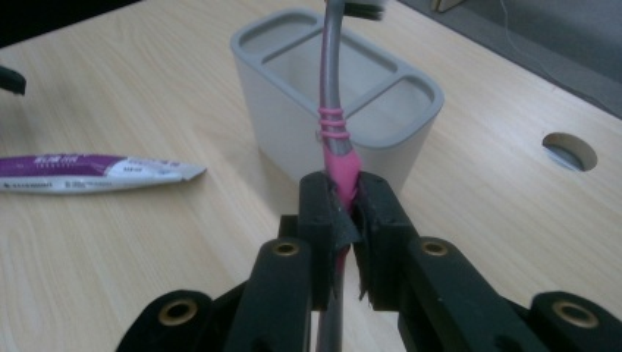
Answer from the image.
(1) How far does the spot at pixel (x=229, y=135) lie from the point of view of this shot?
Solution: 328mm
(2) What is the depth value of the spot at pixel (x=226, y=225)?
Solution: 274mm
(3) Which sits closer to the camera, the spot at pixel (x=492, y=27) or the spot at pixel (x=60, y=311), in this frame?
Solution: The spot at pixel (x=60, y=311)
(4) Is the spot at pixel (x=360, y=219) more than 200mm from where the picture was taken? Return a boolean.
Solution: False
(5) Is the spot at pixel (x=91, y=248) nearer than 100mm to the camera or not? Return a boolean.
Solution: False
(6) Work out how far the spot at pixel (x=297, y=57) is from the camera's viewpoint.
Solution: 242mm
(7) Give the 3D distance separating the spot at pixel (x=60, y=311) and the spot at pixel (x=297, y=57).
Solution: 259mm
